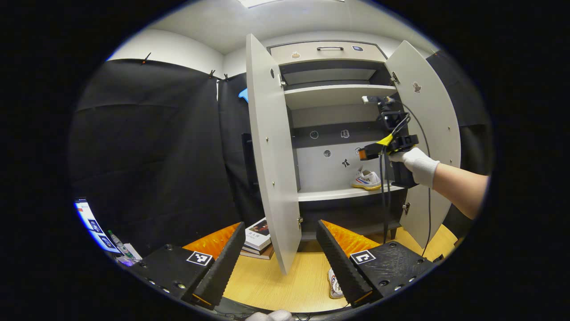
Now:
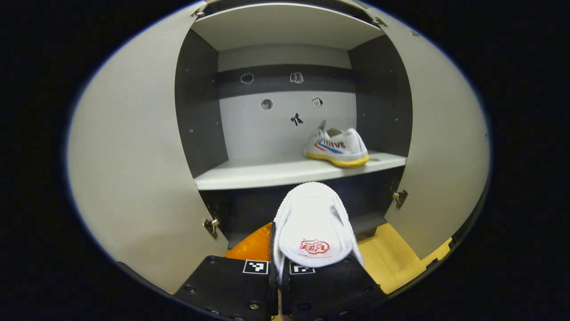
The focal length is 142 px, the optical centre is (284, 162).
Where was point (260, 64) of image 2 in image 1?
[321, 125]
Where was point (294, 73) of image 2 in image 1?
[343, 130]
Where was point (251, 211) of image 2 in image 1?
[314, 220]
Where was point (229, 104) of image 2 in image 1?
[303, 152]
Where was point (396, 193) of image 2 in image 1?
[404, 205]
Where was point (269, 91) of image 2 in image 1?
[328, 144]
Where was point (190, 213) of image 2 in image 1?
[294, 212]
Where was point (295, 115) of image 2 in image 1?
[345, 160]
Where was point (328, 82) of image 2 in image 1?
[364, 135]
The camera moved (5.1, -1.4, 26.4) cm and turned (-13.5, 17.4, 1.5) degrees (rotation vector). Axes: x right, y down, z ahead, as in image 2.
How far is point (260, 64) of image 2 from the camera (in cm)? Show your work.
Match in image 1: (321, 125)
Lens distortion: too large to triangulate
Depth ≈ 32.5 cm
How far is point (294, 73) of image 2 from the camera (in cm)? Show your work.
Match in image 1: (343, 130)
Lens distortion: too large to triangulate
Depth ≈ 34.9 cm
